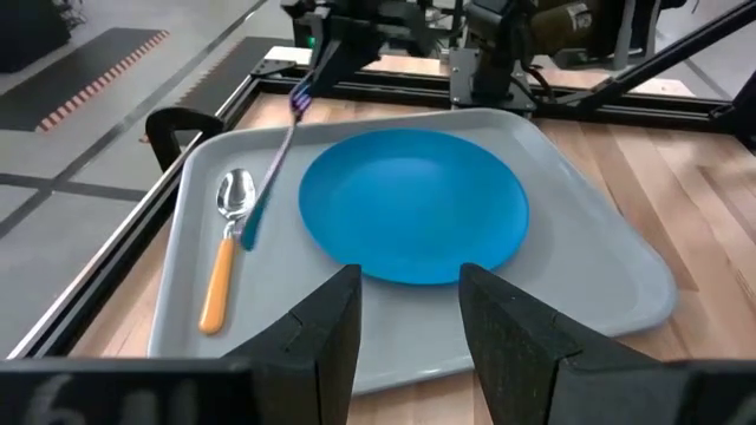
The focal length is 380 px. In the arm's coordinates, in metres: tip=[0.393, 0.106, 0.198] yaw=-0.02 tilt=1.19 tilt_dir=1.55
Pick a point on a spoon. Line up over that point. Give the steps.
Spoon: pixel (227, 241)
Spot straight below the gripper: below the image
Offset right in the image ≈ -0.163 m
Offset up in the image ≈ 0.197 m
Image right, in the arm's axes = (cos(yaw), sin(yaw)) = (cos(-0.02), sin(-0.02)) = (1.000, -0.020)
Image up, in the arm's axes = (-sin(yaw), cos(yaw)) = (0.020, 1.000)
Move = offset right × image right + offset up × image up = -0.163 × (1.000, -0.020) + 0.197 × (0.020, 1.000) = (-0.159, 0.200) m
Target = tip + move = (0.393, 0.106) + (-0.159, 0.200) = (0.234, 0.306) m
Distance to move = √((-0.159)² + 0.200²) = 0.256 m
Lined up to begin with (within 0.02 m)? 0.256 ≥ 0.02, so no
